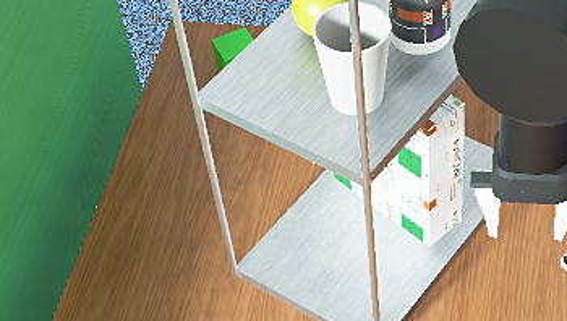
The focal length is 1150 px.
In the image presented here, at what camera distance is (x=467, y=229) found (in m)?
1.41

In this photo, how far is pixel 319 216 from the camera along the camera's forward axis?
1.45 m

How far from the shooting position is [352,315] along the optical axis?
1341 millimetres

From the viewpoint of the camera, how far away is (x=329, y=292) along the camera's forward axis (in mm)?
1367

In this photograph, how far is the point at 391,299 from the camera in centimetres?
135.1

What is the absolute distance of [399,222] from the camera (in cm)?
142.2

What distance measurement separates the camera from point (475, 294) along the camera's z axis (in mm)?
1361

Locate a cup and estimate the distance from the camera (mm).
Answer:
(341, 64), 1092 mm
